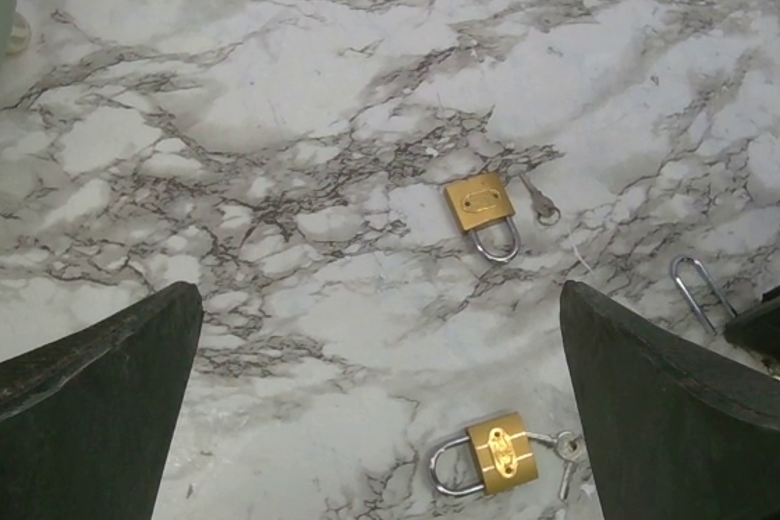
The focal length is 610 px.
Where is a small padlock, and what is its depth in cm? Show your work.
Pixel: (499, 438)
Opposite edges: (431, 477), (530, 444)
Size in the image = √((530 - 431)² + (477 - 444)²) = 104 px
Real size ≈ 5.7 cm
Distance = focal length · real size / size in the image = 610 · 5.7 / 104 = 33.4 cm
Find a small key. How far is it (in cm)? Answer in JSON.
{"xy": [548, 212], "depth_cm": 39.4}
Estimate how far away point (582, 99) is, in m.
0.431
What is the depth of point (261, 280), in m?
0.351
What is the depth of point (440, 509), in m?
0.324
